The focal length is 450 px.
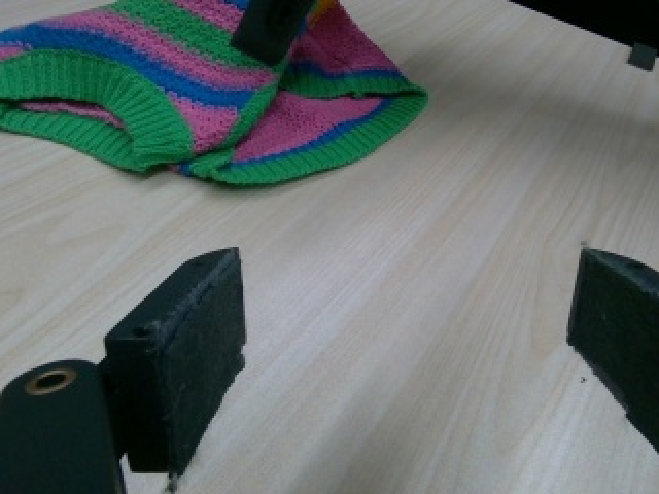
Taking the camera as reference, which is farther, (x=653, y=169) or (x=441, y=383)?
(x=653, y=169)

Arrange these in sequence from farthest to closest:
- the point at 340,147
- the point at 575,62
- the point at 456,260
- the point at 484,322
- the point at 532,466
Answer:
the point at 575,62, the point at 340,147, the point at 456,260, the point at 484,322, the point at 532,466

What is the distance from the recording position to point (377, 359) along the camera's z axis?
0.162 metres

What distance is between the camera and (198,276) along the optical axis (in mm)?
82

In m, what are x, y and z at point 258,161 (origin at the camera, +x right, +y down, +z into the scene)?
(-0.034, -0.042, 0.221)

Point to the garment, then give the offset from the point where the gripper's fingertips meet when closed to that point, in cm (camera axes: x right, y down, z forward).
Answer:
[167,71], offset (-9.7, -9.3, 11.0)

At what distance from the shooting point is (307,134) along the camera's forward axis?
239mm

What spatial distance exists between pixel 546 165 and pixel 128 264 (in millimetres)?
221

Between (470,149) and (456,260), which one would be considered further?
(470,149)

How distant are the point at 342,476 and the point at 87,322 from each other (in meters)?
0.103

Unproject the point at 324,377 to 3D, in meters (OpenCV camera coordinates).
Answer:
(-0.002, 0.046, 0.157)

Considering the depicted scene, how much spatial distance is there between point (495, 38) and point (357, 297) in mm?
288

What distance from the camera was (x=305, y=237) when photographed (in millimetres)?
198

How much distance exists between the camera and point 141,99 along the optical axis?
0.219 meters

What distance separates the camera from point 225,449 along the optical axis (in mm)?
140

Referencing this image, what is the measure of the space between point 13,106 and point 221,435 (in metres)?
0.197

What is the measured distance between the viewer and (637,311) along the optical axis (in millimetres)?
71

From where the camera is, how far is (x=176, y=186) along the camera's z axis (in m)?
0.213
